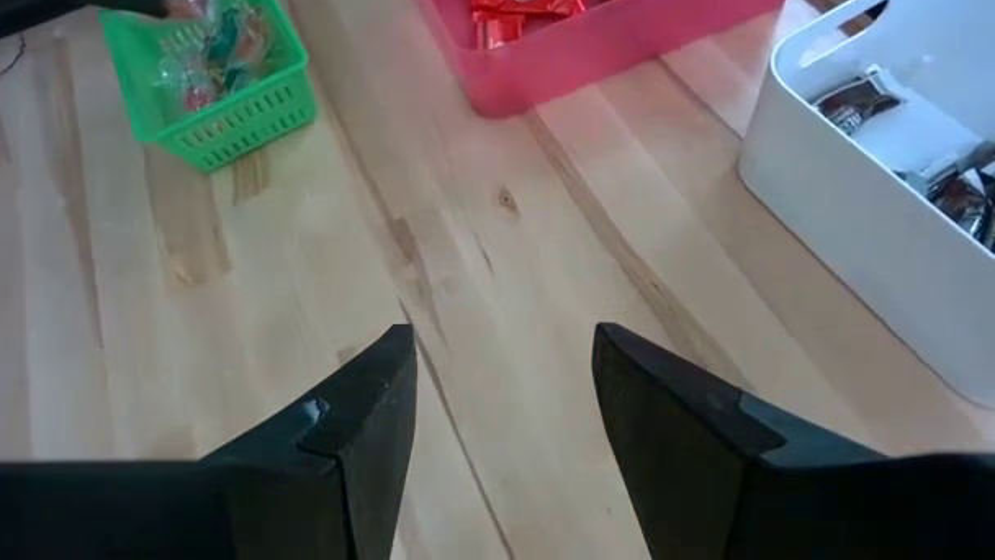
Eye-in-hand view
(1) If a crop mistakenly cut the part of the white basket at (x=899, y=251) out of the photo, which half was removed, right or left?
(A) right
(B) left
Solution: A
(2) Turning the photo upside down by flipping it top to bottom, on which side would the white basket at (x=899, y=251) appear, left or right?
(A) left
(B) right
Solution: B
